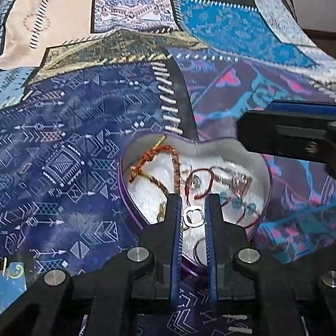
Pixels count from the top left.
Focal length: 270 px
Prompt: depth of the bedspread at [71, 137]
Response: 20.4 cm.

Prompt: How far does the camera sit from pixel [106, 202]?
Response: 18.3 cm.

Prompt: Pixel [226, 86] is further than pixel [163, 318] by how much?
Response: 10.5 cm.

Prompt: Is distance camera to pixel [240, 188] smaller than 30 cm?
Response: Yes.

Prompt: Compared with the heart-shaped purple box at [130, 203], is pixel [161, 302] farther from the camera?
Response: No.

